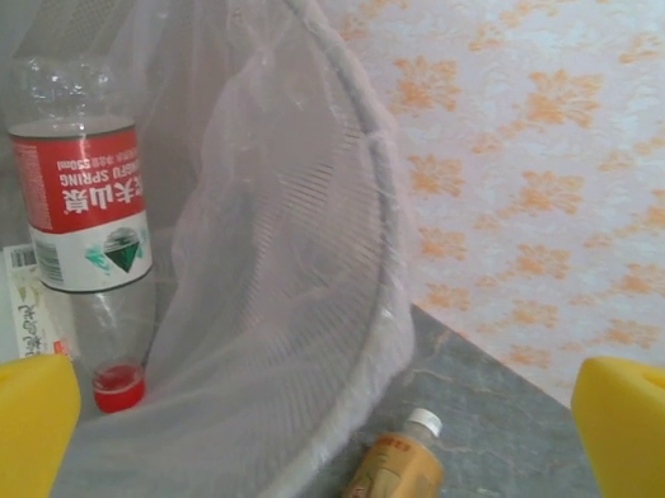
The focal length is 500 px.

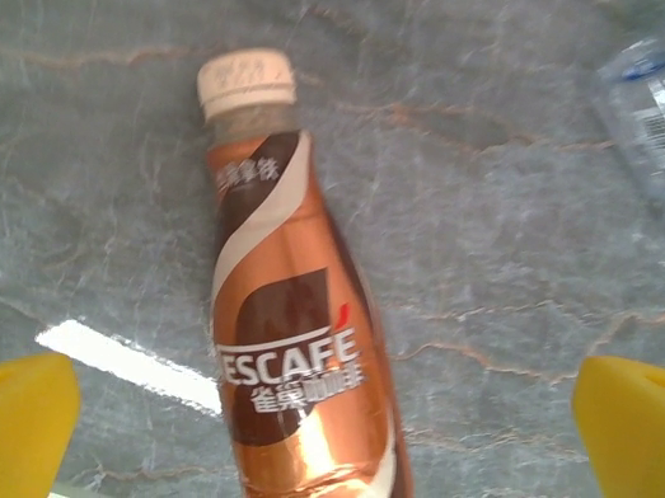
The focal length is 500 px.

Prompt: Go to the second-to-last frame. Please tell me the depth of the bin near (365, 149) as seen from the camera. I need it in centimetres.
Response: 22

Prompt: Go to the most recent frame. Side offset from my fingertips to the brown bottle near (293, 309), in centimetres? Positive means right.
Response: -1

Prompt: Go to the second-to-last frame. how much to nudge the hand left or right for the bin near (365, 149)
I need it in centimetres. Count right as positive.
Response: 2

